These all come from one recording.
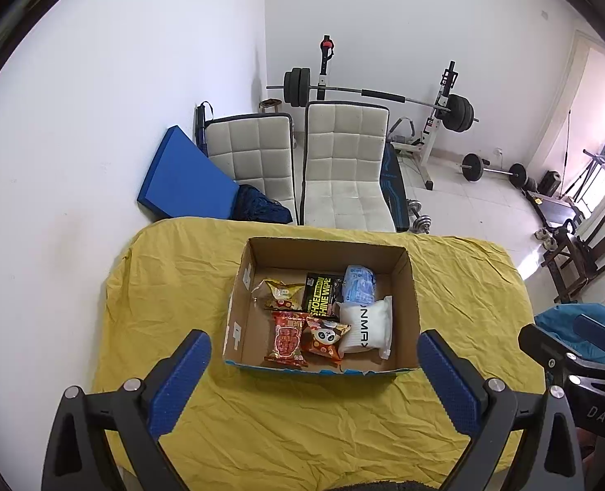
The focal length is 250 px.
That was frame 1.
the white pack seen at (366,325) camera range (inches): 17.3
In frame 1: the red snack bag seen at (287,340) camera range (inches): 18.0
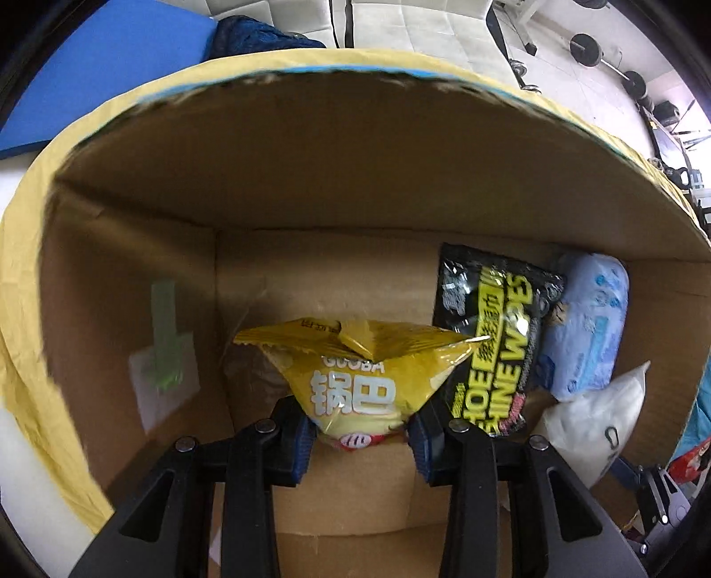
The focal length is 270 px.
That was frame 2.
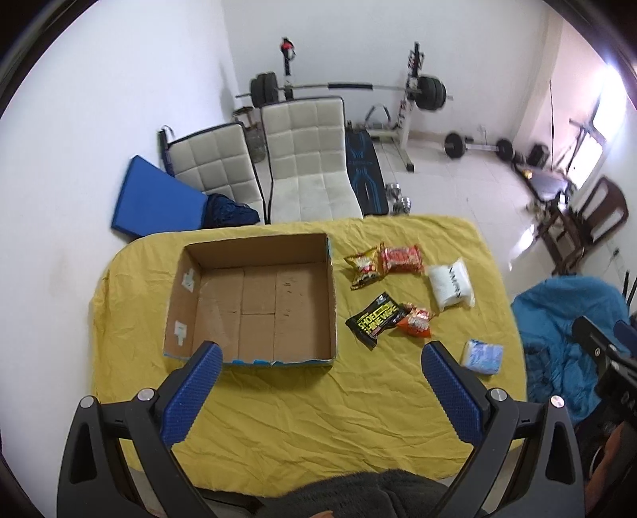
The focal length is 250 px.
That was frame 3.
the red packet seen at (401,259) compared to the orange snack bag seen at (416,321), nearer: orange snack bag
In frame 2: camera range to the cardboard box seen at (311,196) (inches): 3.4
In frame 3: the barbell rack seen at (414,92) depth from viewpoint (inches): 55.9
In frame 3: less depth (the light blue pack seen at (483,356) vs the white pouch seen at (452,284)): light blue pack
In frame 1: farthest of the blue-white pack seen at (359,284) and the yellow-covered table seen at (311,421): blue-white pack
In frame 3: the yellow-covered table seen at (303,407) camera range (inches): 16.9
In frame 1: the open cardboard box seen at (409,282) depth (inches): 18.1
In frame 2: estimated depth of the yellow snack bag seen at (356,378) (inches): 3.1
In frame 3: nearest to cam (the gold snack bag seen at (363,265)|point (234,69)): gold snack bag seen at (363,265)
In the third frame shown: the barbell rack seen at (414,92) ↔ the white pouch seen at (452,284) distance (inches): 68.6
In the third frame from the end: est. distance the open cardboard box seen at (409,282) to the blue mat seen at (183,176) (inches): 28.8
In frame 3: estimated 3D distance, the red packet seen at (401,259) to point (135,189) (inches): 34.7
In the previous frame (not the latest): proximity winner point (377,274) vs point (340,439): point (340,439)
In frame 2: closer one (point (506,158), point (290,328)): point (506,158)
